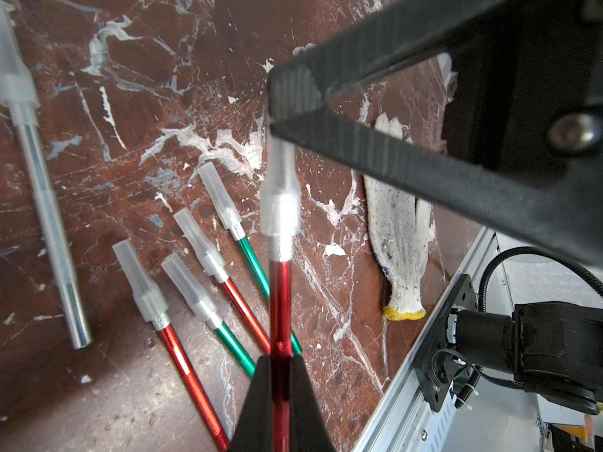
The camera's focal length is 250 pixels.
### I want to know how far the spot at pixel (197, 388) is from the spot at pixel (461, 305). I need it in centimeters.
38.8 centimeters

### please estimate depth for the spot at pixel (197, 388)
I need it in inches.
5.4 inches

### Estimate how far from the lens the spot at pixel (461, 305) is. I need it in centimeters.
39.3 centimeters

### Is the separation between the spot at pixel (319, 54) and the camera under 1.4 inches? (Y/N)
N

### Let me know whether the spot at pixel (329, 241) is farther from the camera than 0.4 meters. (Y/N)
N

